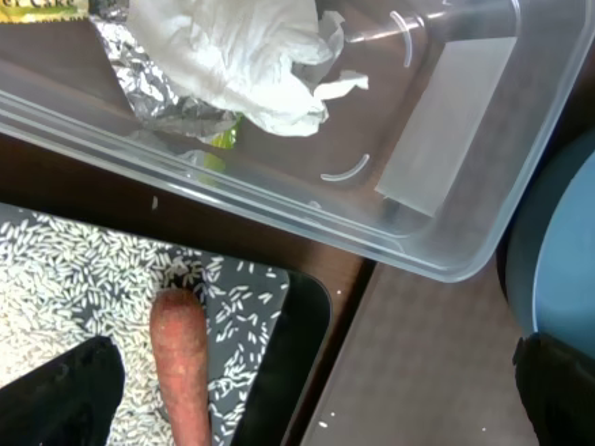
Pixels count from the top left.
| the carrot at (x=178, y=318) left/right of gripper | Left |
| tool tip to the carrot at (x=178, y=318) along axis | 94 mm |
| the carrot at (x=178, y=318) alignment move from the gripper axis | Left 65 mm and down 71 mm |
